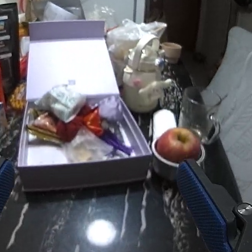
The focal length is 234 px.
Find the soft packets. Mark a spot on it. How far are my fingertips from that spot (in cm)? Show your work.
Where the fingertips would meet: pixel (97, 159), depth ≈ 12.9 cm
Soft packets: pixel (62, 103), depth ≈ 47.9 cm
Ahead = object depth - fingertip depth = 47.9 - 12.9 = 35.0 cm
Right of the fingertips ≈ -6.9 cm
Down from the fingertips ≈ -1.9 cm
Total distance = √(ahead² + right² + down²) = √(35.0² + (-6.9)² + (-1.9)²) = 35.7 cm
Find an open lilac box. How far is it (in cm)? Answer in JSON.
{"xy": [80, 170], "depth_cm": 36.0}
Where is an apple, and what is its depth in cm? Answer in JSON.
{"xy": [177, 144], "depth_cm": 36.2}
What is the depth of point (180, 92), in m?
0.723
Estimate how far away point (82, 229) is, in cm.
30.2
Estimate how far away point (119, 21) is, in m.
1.209
